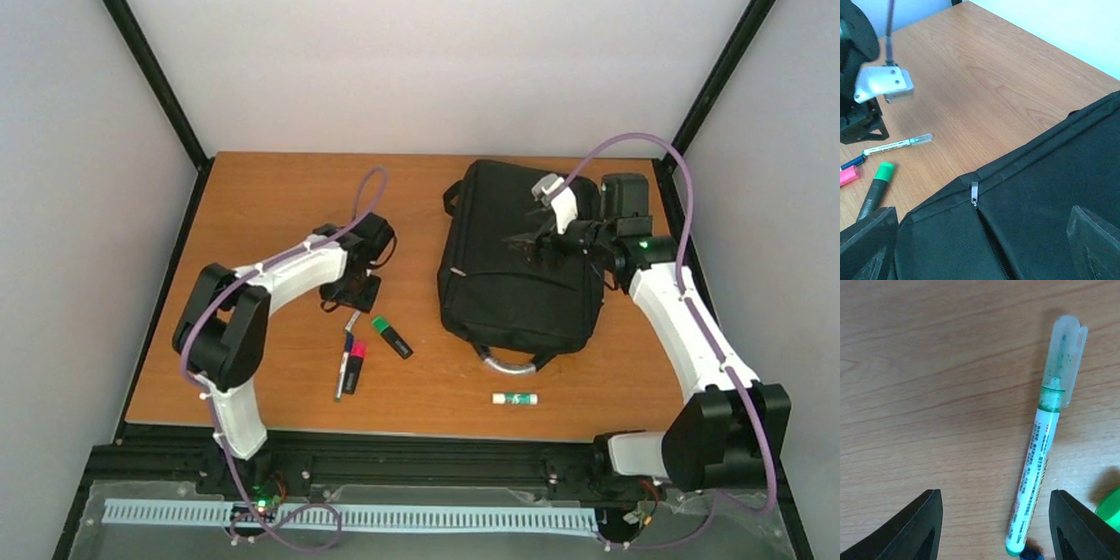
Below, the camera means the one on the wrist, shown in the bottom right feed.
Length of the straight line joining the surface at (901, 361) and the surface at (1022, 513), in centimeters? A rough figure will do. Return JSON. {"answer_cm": 11}
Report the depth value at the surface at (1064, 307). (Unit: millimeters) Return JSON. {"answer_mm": 106}
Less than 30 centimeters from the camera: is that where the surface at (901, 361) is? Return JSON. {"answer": true}
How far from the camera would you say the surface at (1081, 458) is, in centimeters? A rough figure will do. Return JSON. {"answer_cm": 12}
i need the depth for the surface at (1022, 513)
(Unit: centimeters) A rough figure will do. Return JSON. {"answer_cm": 13}
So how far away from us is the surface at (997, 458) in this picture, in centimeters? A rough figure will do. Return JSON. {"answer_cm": 13}
